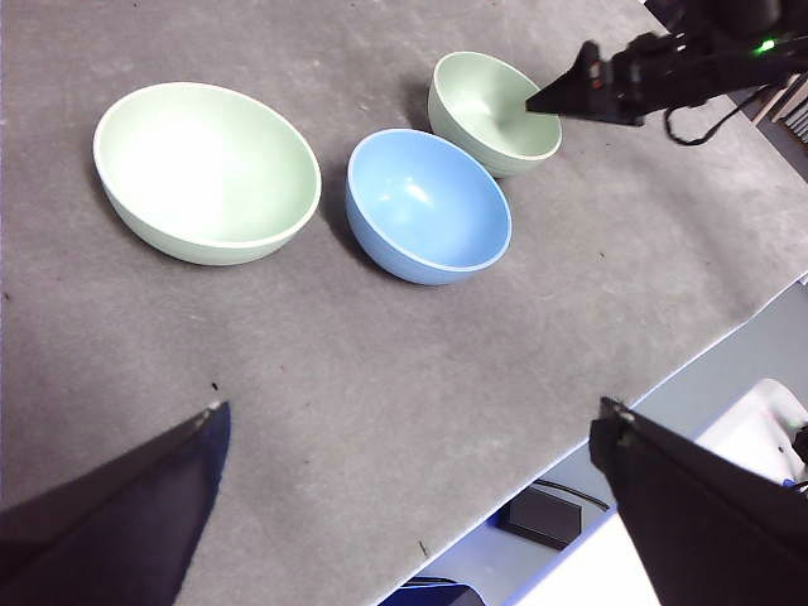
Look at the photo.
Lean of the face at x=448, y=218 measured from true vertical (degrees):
50
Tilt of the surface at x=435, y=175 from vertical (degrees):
31
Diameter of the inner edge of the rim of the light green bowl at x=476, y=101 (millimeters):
126
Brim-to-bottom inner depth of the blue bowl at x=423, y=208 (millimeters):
53
